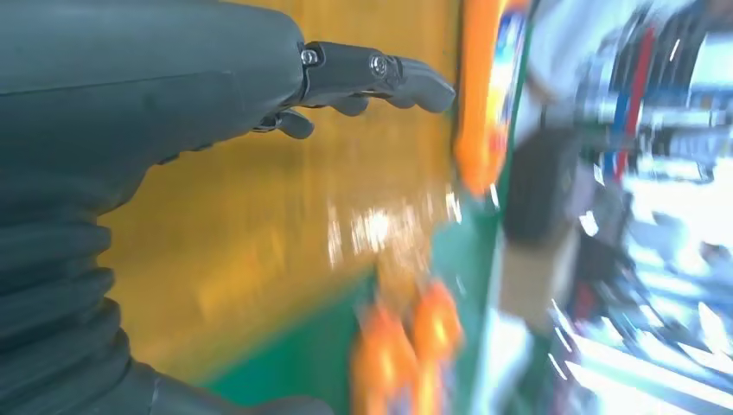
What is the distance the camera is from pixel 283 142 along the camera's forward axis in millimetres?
289

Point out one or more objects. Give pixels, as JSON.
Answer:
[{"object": "bottles", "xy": [407, 346]}]
